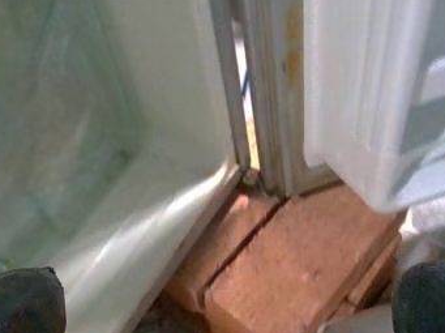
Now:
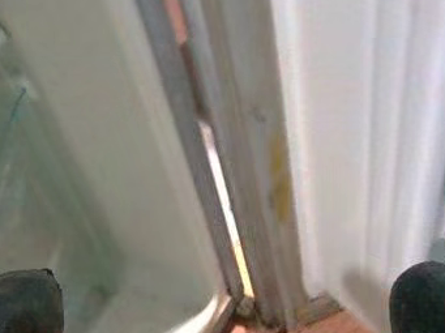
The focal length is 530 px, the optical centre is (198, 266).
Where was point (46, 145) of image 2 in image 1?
[88, 7]
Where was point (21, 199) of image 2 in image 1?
[64, 54]
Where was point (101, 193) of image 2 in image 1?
[132, 58]
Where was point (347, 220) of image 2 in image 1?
[346, 83]
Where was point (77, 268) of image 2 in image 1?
[105, 129]
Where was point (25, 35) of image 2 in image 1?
out of view
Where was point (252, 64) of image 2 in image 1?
out of view
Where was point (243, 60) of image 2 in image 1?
out of view
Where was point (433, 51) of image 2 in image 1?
out of view
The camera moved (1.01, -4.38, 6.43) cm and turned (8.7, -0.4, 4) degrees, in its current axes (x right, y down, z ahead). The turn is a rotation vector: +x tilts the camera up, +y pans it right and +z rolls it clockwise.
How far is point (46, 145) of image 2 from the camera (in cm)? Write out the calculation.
Match in image 1: (88, 7)
Lens distortion: small
Without the rotation = (88, 7) rotated by (-8.7, 0.4, -4) degrees = (84, 108)
Disparity in x = 84 - 46 = 38 px
Pixels from centre = 84 - 198 = -114 px
Depth = (focal length * move right - pixels from centre * move ahead) / disparity = (530 * 1.01 - (-114) * 6.43) / 38 = (535.3 - (-733.02)) / 38 = 1268.32 / 38 = 33.4 cm
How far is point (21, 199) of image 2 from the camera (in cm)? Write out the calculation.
Match in image 1: (64, 54)
Lens distortion: small
Without the rotation = (64, 54) rotated by (-8.7, 0.4, -4) degrees = (63, 152)
Disparity in y = 152 - 199 = -47 px
Pixels from centre = 152 - 266 = -114 px
Depth = (focal length * move down - pixels from centre * move ahead) / disparity = (530 * (-4.38) - (-114) * 6.43) / (-47) = (-2321.4 - (-733.02)) / (-47) = -1588.38 / (-47) = 33.8 cm
